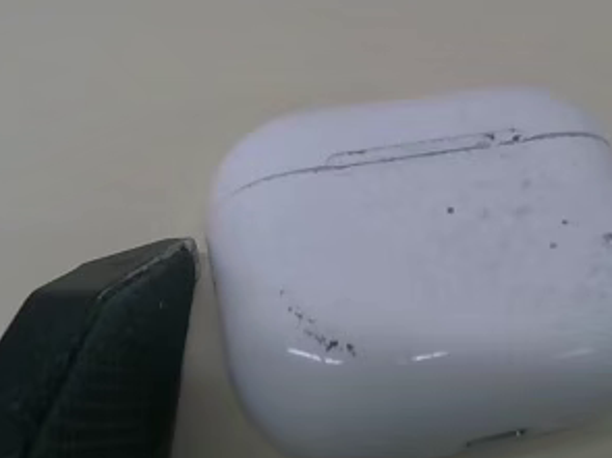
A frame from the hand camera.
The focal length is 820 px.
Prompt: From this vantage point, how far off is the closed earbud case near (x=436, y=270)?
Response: 0.084 metres.

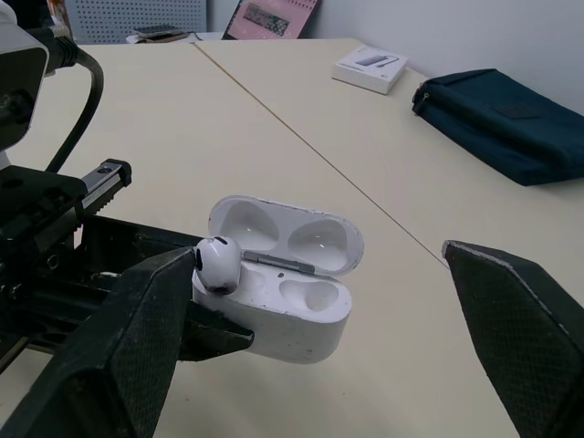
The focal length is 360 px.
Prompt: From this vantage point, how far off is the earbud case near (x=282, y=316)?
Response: 0.107 metres.

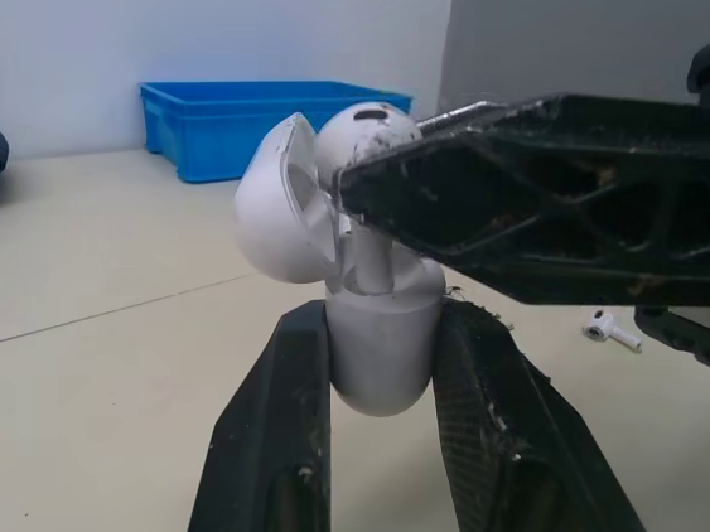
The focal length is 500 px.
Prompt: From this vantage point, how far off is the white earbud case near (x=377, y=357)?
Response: 0.080 metres.

